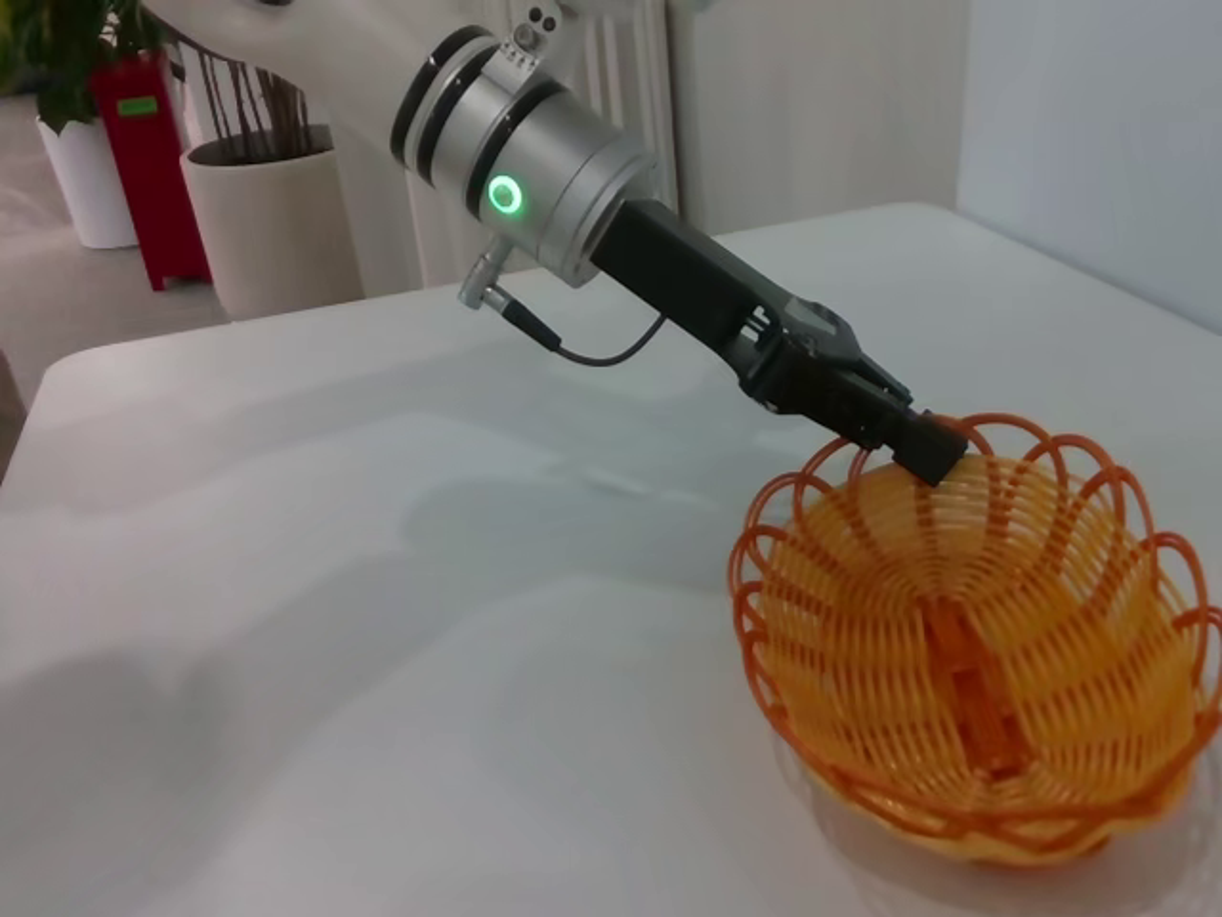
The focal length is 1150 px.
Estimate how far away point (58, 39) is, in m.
2.444
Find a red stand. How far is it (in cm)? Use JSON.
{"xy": [138, 106], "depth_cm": 254.3}
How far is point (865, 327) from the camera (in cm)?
65.4
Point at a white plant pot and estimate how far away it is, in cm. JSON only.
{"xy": [273, 218], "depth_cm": 211.9}
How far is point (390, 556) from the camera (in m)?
0.483
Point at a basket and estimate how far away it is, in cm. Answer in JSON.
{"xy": [974, 650], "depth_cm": 36.3}
